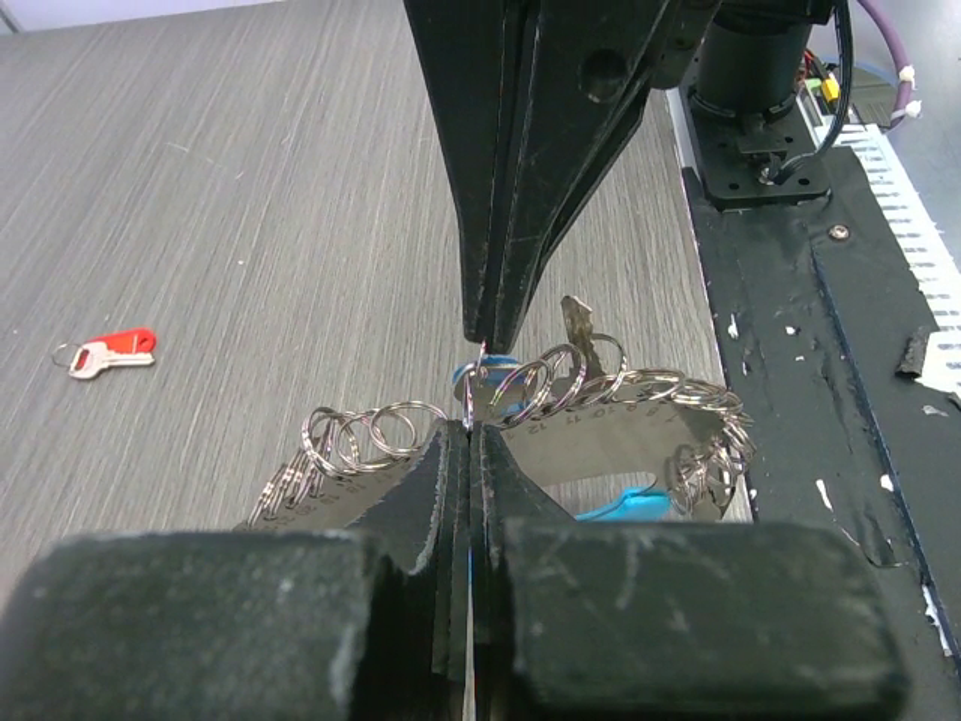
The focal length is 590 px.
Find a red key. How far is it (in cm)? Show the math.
Position in the image: (110, 353)
Edge pixels: (59, 364), (155, 343)
Size in the image = √((155 - 59)² + (364 - 343)²) = 98 px
True size ≈ 6.2 cm
Distance = focal length × true size / size in the image = 590 × 6.2 / 98 = 37.3 cm
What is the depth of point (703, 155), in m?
0.370
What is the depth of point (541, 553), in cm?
3.3
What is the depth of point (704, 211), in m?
0.356
